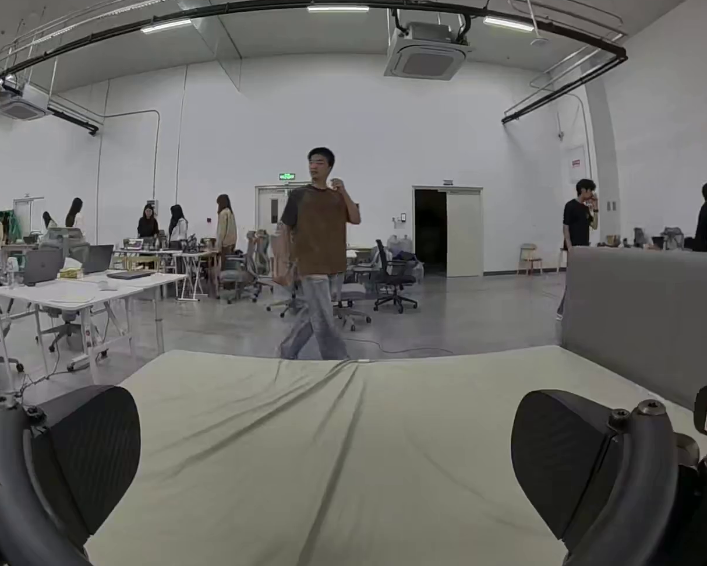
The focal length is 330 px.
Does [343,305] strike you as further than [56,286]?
Yes

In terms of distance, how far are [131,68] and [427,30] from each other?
24.443 ft

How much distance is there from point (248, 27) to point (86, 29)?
3448mm

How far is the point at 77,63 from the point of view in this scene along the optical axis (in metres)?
4.857

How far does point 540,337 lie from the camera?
3140 mm

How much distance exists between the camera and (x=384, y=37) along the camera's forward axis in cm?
566.6

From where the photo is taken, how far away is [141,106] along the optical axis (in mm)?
6333

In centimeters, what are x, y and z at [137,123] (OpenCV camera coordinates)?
(-542.0, -381.4, 640.2)

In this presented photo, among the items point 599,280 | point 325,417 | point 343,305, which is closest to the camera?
point 325,417

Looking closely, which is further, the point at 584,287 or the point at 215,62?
the point at 215,62

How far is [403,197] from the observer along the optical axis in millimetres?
6987

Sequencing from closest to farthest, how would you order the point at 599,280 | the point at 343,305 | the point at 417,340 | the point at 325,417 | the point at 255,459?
1. the point at 255,459
2. the point at 325,417
3. the point at 599,280
4. the point at 417,340
5. the point at 343,305

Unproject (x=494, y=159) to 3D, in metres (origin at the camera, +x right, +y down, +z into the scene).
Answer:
(3.332, -2.739, 6.892)

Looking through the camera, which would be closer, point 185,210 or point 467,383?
point 467,383

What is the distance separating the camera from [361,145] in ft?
22.247

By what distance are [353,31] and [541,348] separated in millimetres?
6799

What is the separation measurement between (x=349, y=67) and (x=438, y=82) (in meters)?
2.116

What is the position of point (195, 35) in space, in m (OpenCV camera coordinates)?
(-3.259, -5.021, 4.971)

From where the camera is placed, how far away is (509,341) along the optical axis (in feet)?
10.318

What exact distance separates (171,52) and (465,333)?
26.577ft

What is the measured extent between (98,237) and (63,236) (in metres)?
6.171

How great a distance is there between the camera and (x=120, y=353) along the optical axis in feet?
8.097

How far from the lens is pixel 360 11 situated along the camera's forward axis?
4754 millimetres
